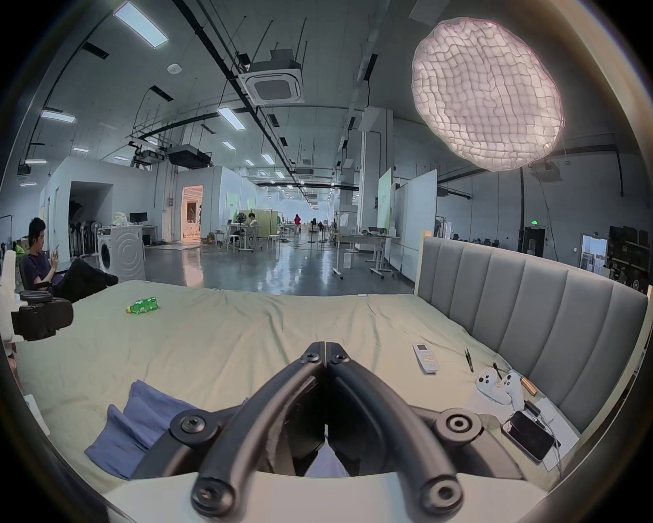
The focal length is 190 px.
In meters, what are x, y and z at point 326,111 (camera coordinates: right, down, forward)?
(-0.013, -5.024, 5.223)

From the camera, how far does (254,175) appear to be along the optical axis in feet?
23.55

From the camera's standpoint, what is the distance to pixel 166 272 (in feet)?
9.35

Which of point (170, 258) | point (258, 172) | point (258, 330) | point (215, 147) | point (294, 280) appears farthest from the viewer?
point (258, 172)

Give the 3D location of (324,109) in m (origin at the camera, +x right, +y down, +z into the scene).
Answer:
(-0.058, -5.036, 5.130)

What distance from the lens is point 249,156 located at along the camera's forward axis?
6.60 metres

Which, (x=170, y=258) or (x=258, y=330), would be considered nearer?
(x=258, y=330)

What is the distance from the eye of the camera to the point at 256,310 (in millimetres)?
793

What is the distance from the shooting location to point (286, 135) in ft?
21.15

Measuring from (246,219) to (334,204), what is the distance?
128.45 inches

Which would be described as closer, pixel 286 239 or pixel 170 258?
pixel 170 258

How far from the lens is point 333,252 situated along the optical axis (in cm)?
566.6

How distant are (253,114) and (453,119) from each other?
4720mm

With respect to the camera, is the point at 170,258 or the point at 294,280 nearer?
the point at 294,280

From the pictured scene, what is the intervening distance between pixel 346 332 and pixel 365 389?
2.095 ft

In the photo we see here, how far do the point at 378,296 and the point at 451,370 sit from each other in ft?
2.10

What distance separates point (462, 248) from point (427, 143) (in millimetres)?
7832

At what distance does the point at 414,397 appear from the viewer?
361mm

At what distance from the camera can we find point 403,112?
477.7cm

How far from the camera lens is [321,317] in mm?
779

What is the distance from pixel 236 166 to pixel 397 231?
22.291ft

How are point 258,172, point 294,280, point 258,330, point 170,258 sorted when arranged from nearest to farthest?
point 258,330, point 294,280, point 170,258, point 258,172

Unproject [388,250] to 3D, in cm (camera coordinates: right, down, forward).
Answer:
(143.5, -26.5, 433.3)
